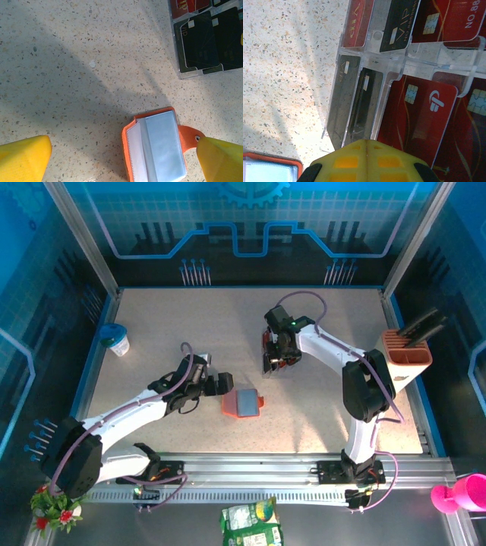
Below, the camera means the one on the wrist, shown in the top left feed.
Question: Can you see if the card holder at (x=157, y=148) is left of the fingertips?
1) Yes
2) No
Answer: 2)

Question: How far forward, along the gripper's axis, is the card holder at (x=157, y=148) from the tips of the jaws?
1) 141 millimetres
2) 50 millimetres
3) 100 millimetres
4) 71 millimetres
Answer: 4)

